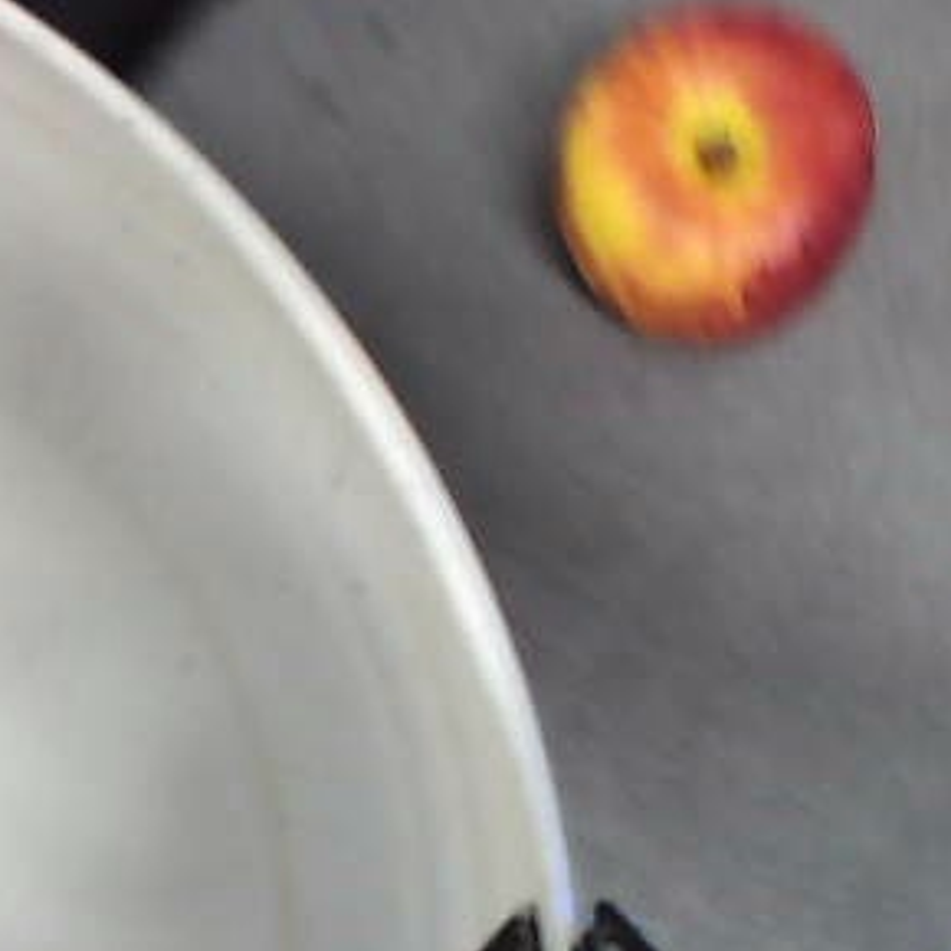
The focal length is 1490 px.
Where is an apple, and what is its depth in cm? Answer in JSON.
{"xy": [719, 129], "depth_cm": 32.9}
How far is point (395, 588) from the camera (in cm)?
13.9
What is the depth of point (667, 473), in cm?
36.4
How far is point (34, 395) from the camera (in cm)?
15.7
